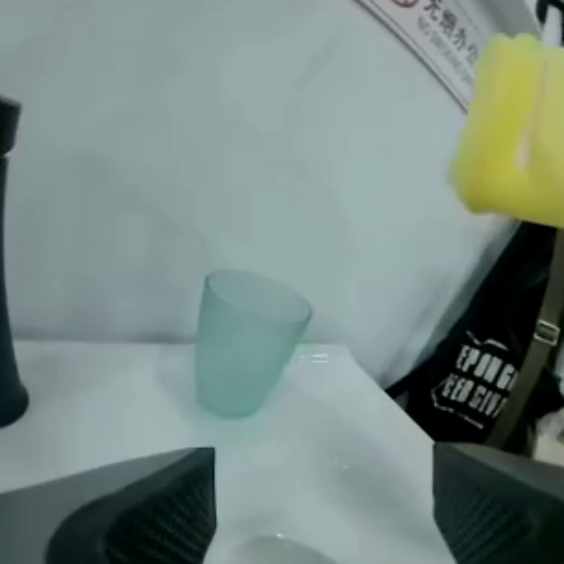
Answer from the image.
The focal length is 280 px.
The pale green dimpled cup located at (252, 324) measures 6.7 cm across.
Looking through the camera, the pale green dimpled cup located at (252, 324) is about 17.2 cm away.
